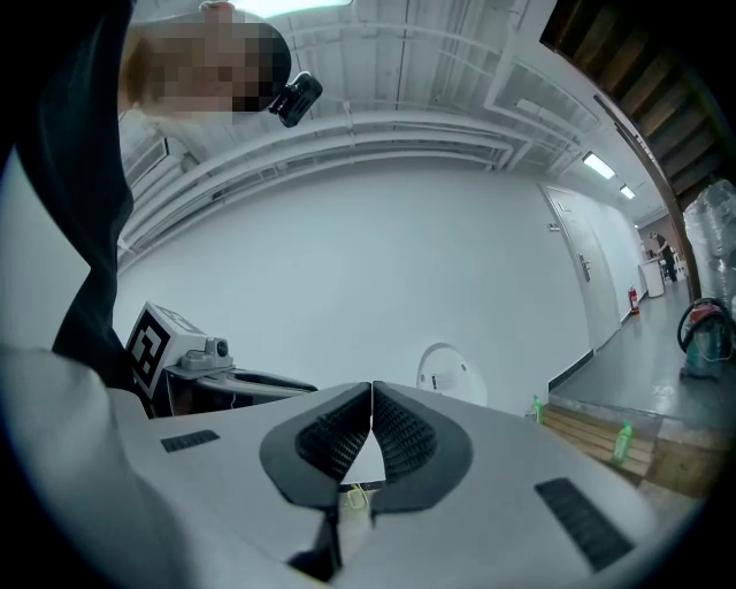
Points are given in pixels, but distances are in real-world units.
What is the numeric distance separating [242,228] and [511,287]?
7.890 feet

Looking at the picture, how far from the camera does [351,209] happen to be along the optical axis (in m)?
1.34

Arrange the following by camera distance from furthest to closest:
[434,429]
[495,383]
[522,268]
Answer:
[522,268], [495,383], [434,429]

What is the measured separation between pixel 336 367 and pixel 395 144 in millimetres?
1979

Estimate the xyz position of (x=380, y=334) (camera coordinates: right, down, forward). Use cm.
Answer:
(5.2, 25.3, 112.1)

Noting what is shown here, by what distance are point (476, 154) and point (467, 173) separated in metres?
0.26

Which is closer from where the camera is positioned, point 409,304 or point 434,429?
point 434,429

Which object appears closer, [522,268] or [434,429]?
[434,429]

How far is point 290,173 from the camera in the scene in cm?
130.0

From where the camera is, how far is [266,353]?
1.07 meters

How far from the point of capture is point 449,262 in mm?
1265

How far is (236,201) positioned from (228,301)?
3.377 ft

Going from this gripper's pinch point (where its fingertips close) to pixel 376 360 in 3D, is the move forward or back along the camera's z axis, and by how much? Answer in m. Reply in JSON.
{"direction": "forward", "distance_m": 0.976}

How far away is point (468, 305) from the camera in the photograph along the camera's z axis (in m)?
1.19

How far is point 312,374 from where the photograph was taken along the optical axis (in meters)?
1.05

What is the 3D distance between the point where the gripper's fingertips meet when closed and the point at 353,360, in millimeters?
1046

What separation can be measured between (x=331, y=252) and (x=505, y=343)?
1.52m

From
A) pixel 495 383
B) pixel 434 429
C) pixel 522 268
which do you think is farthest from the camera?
pixel 522 268

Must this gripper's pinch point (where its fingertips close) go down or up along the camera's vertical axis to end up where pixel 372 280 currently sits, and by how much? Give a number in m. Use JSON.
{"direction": "up", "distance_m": 0.162}

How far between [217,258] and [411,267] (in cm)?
164.7

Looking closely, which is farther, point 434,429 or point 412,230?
point 412,230

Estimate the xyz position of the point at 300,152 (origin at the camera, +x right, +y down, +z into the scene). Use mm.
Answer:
(-584, -1172, 1123)

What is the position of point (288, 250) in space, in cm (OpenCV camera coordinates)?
(-65.0, -35.2, 124.3)

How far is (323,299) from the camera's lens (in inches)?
45.93

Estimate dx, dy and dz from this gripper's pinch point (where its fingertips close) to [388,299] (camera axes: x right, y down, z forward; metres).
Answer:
(0.116, -0.025, 1.071)

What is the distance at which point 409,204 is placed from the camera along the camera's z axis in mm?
1381

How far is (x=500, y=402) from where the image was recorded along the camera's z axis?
3.417 ft
